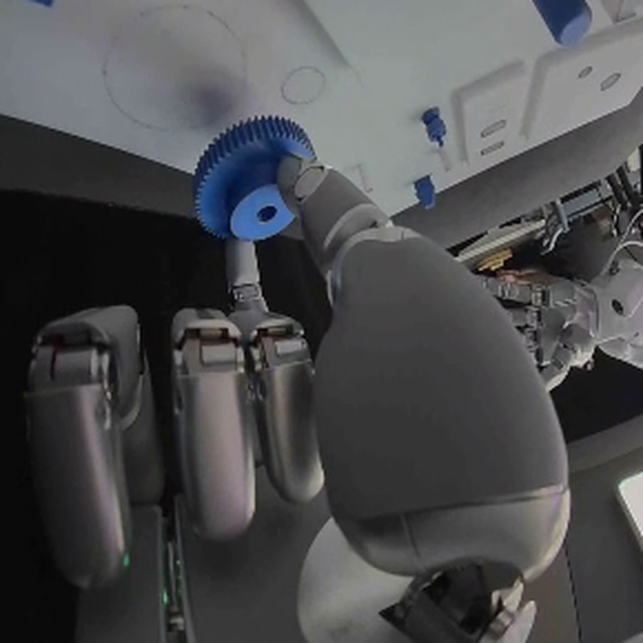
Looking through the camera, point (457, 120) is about 18.8 cm away.
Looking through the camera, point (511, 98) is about 16.4 cm away.
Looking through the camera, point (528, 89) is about 16.0 cm away.
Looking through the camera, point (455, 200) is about 38.0 cm away.
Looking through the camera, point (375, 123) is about 17.2 cm away.
